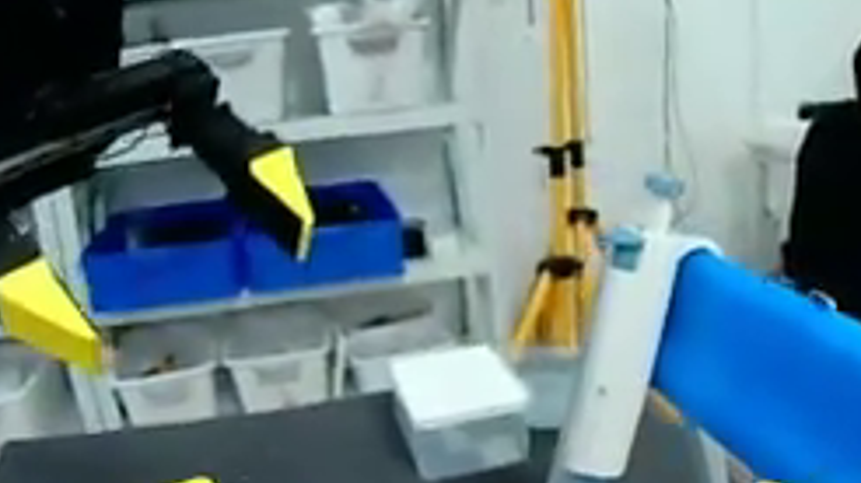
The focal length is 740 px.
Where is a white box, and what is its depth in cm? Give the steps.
Position in the image: (460, 404)
Opposite edges: (401, 422), (525, 398)
Size in pixels = sqrt((525 - 401)^2 + (422 - 398)^2) = 126 px
Actual size ≈ 10.8 cm
Depth = focal length * actual size / size in pixels = 740 * 10.8 / 126 = 63.4 cm
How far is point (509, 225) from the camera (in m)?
2.529
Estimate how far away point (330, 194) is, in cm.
229.2
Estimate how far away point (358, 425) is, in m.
0.721
